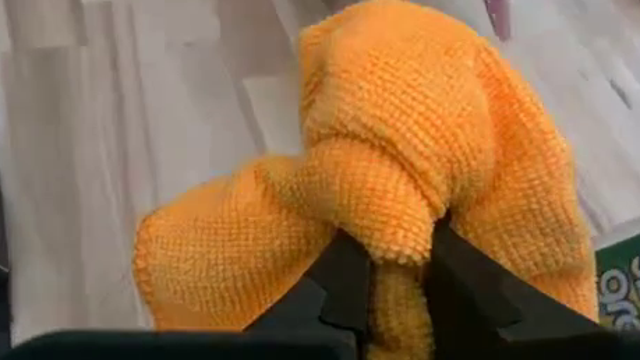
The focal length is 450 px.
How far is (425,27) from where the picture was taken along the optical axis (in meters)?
0.106

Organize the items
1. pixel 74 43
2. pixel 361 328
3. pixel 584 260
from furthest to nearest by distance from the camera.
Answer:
pixel 74 43 > pixel 584 260 > pixel 361 328

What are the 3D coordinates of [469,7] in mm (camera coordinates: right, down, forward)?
(142, -164, 415)

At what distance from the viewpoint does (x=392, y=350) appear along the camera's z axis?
85 mm

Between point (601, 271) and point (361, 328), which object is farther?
point (601, 271)

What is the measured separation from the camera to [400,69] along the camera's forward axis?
9.9 cm

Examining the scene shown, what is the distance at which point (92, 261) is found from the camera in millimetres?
229

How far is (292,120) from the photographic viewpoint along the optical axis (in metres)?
0.299

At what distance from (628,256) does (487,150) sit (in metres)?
0.172

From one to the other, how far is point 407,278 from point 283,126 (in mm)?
219

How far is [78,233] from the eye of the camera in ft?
0.765

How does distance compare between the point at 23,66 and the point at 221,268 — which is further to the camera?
the point at 23,66

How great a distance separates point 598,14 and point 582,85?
13.7 cm

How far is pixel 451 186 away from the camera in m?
0.096

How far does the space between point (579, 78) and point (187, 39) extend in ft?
1.147

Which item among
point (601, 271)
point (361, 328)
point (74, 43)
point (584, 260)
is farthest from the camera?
point (74, 43)

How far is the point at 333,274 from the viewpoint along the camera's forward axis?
7.5 cm

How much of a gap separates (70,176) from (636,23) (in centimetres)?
58.4

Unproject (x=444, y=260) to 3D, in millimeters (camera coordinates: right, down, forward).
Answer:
(22, 14, 80)

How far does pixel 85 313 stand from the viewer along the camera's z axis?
0.713 feet

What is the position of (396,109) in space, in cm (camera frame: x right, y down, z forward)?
(1.6, -1.5, 9.5)

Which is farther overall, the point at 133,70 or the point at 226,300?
the point at 133,70

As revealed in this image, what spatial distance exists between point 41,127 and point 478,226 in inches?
9.62
